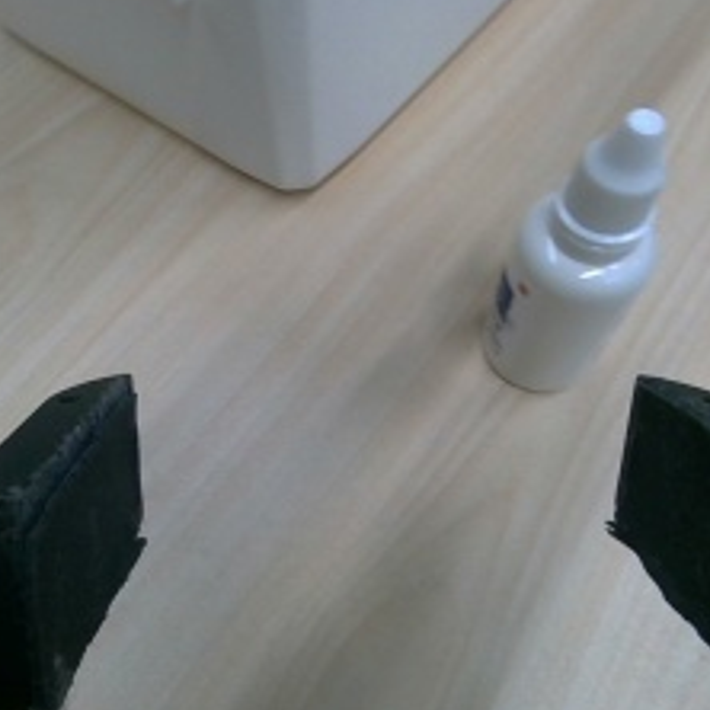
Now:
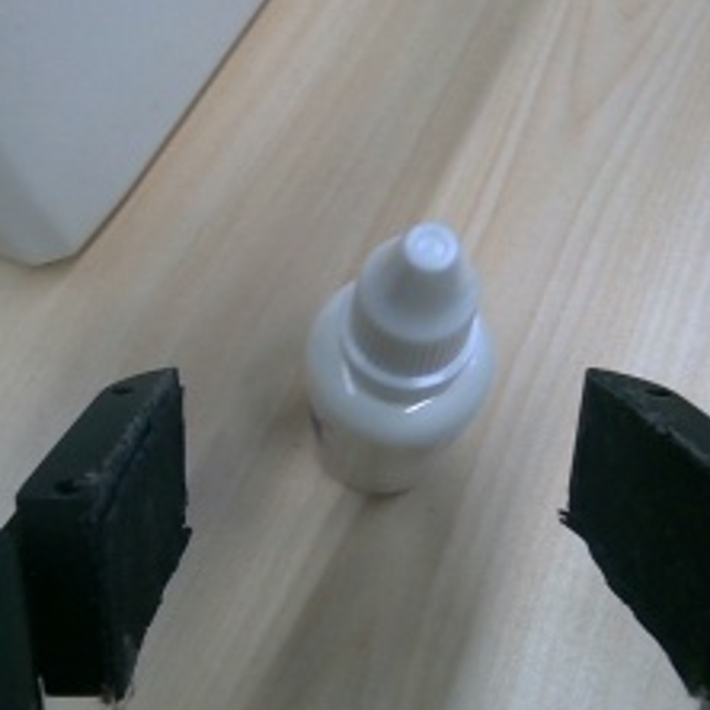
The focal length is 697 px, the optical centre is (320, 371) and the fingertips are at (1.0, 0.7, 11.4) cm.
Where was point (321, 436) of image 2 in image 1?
[504, 319]
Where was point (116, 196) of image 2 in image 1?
[356, 146]
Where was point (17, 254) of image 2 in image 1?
[274, 177]
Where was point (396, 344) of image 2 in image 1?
[604, 197]
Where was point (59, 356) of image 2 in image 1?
[287, 260]
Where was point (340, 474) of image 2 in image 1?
[502, 369]
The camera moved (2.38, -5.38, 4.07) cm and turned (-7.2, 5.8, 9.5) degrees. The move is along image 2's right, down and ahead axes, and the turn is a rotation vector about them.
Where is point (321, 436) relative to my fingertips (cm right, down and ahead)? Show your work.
In image 1: (504, 319)
Lens distortion: small
Without the rotation = (504, 319) rotated by (7.2, -5.8, -9.5) degrees = (415, 208)
Disparity in y = 208 - 436 = -228 px
Pixels from centre = 208 - 371 = -163 px
Depth = (focal length * move down - pixels from centre * move ahead) / disparity = (697 * (-5.38) - (-163) * 4.07) / (-228) = (-3749.86 - (-663.41)) / (-228) = -3086.45 / (-228) = 13.5 cm
Right of the camera = (x - centre x) * depth / focal length = (321 - 320) * 13.5 / 697 = 0.0 cm
Down from the camera = (y - centre y) * depth / focal length = (436 - 371) * 13.5 / 697 = 1.3 cm
Offset = (right, down, depth) - fingertips = (0.0, 1.3, 13.5) - (1.0, 0.7, 11.4) = (-1.0, 0.6, 2.1) cm
Between the fingers? no
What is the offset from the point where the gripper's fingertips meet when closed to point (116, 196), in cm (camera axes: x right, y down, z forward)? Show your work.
In image 1: (356, 146)
Lens distortion: small
Without the rotation = (356, 146) rotated by (7.2, -5.8, -9.5) degrees = (238, 47)
Disparity in y = 47 - 196 = -149 px
Pixels from centre = 47 - 371 = -324 px
Depth = (focal length * move down - pixels from centre * move ahead) / disparity = (697 * (-5.38) - (-324) * 4.07) / (-149) = (-3749.86 - (-1318.68)) / (-149) = -2431.18 / (-149) = 16.3 cm
Right of the camera = (x - centre x) * depth / focal length = (116 - 320) * 16.3 / 697 = -4.8 cm
Down from the camera = (y - centre y) * depth / focal length = (196 - 371) * 16.3 / 697 = -4.1 cm
Offset = (right, down, depth) - fingertips = (-4.8, -4.1, 16.3) - (1.0, 0.7, 11.4) = (-5.8, -4.8, 4.9) cm
Between the fingers? no
